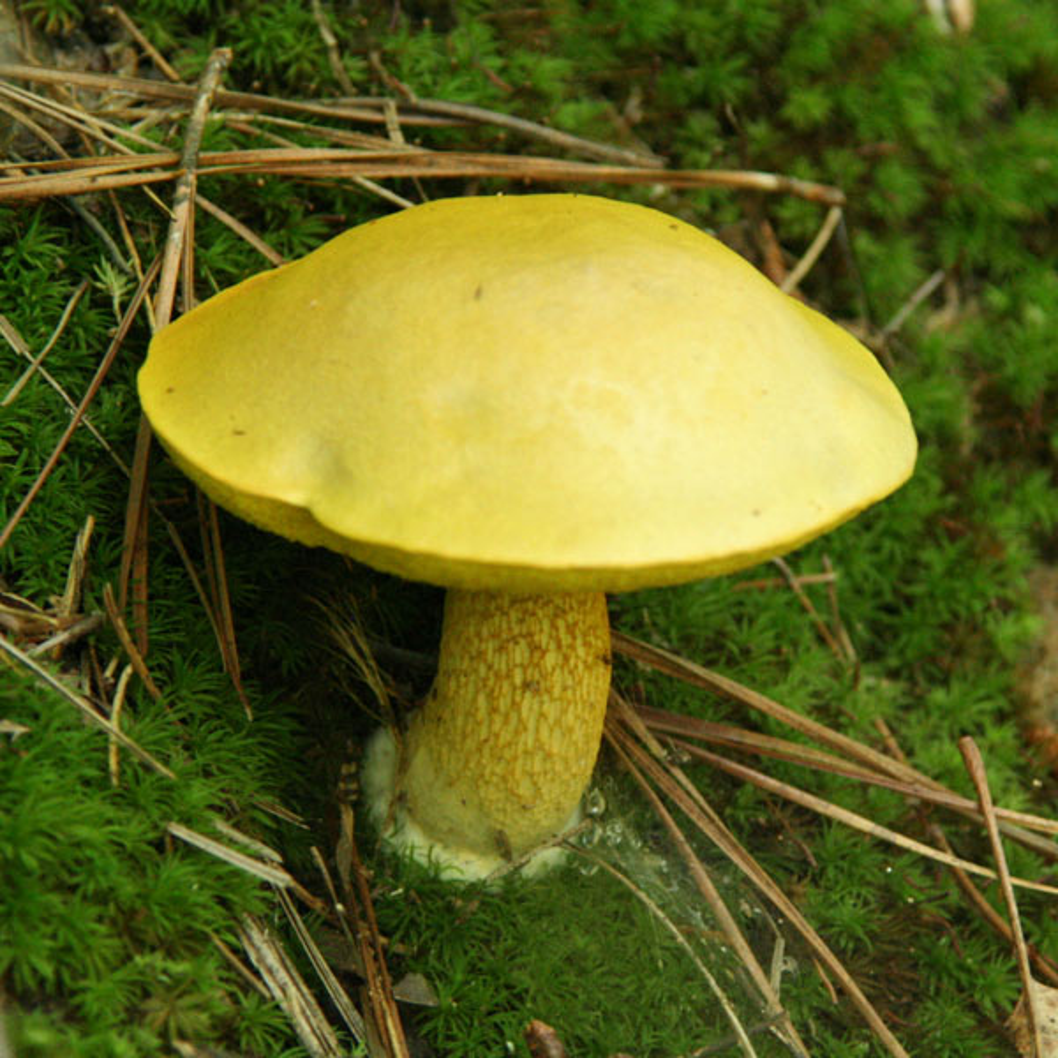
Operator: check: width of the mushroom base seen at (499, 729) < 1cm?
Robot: no
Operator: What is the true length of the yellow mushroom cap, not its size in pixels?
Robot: Based on the photo, the length of the yellow mushroom cap is estimated at 8cm.
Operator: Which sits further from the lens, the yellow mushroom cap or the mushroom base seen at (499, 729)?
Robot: Depth comparison of the mushroom base seen at (499, 729) and the yellow mushroom cap: the farther is the mushroom base.
